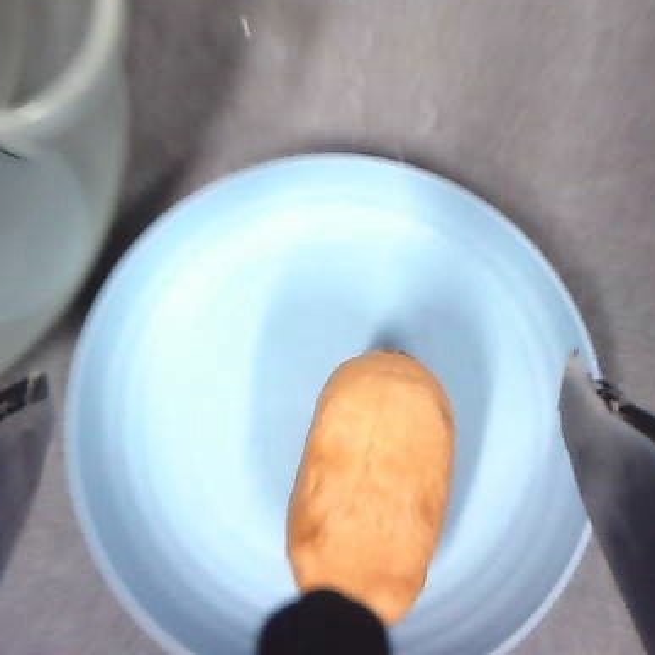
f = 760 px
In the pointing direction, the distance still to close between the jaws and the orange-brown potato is 8.5 cm.
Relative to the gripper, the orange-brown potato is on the right.
